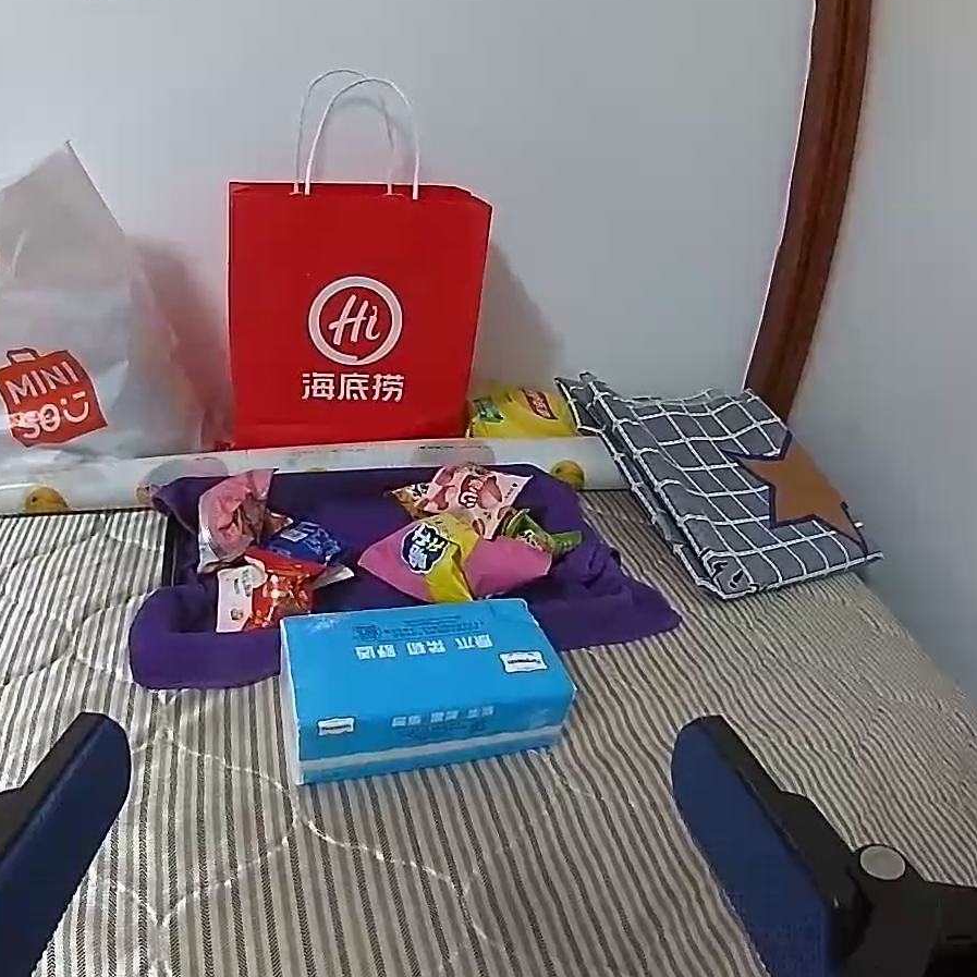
Which horizontal direction in the camera image points from the blue tissue pack toward the paper roll: left or right? Return JSON.
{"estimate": "left"}
If the paper roll were put where the blue tissue pack is and the blue tissue pack where the paper roll is, would the blue tissue pack be moving toward the camera? Return JSON.
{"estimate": "no"}
If the paper roll slides right in the image, does the sideways gap between it and the blue tissue pack get smaller? Return JSON.
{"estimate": "yes"}
Would the left arm have the shorter reach to the grey plastic bag @ (33, 342), if arms stood at the photo's left and right edges? Return JSON.
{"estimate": "yes"}
Looking at a transparency of this image from its reverse side, is the grey plastic bag @ (33, 342) to the right or left? Return JSON.
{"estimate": "right"}
